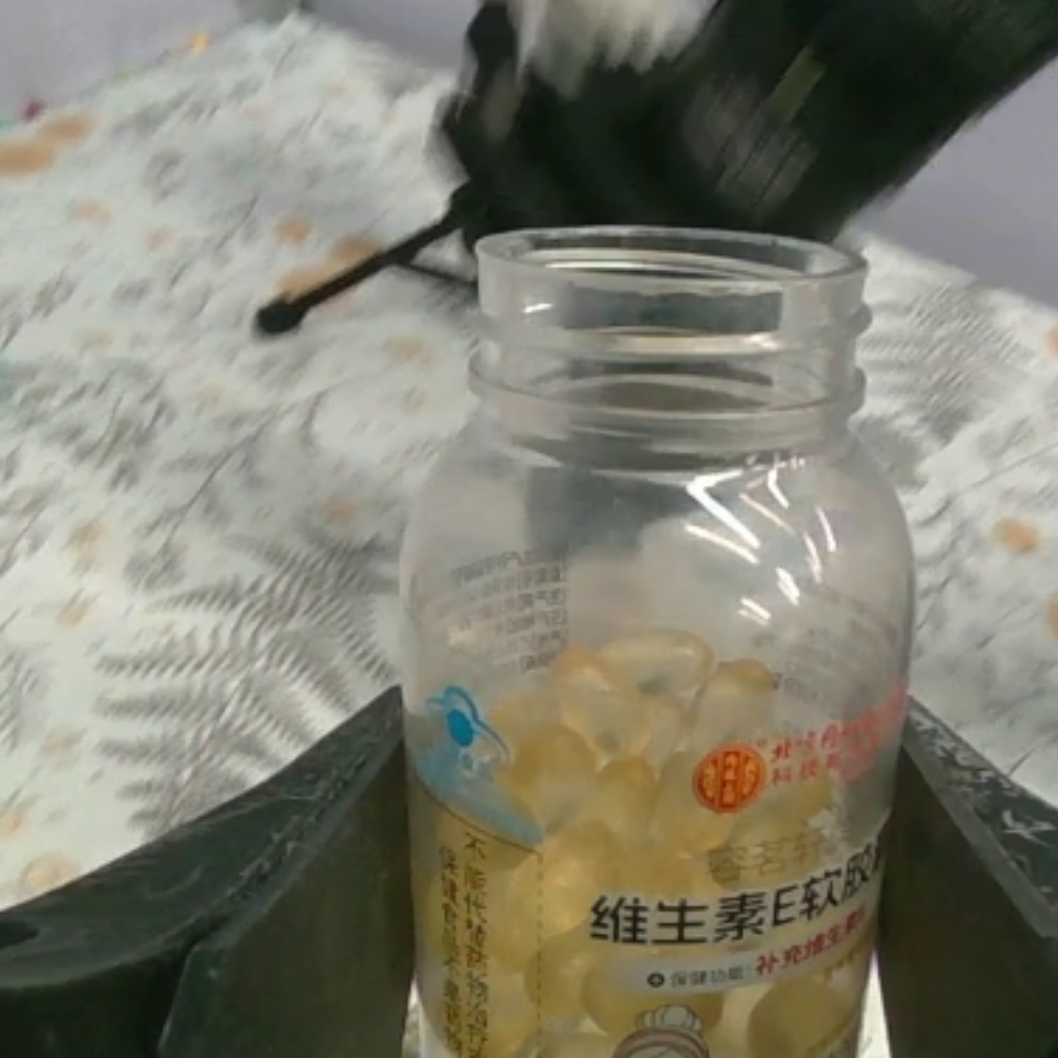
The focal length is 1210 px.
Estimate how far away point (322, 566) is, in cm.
48.1
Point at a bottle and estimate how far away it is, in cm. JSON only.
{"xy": [654, 550], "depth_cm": 9.9}
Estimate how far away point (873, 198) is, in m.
0.28
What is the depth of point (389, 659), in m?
0.45
